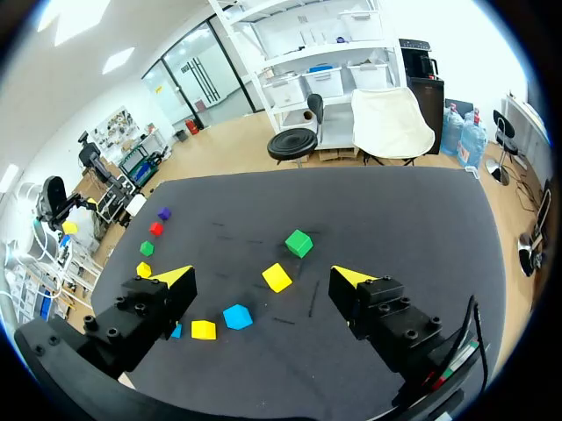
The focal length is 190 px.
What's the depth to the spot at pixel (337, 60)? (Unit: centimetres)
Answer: 121
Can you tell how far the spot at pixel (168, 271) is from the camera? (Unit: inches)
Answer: 15
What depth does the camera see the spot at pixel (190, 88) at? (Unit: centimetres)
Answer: 343
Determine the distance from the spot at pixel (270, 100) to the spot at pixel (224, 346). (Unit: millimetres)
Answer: 1603
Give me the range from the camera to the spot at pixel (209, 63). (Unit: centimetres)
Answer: 284
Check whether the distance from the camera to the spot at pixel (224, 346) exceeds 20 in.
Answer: no
